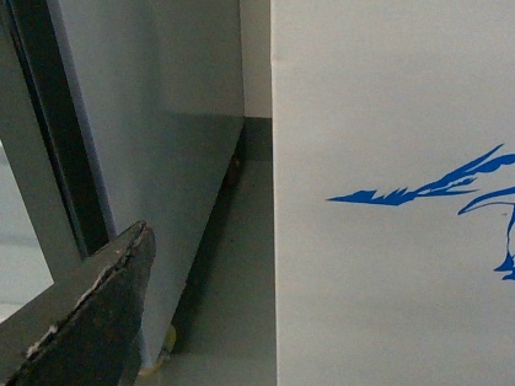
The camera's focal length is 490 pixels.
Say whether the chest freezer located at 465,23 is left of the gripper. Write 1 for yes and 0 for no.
0

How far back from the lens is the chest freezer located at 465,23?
The z-distance from the camera to the chest freezer located at 465,23 is 242 mm.

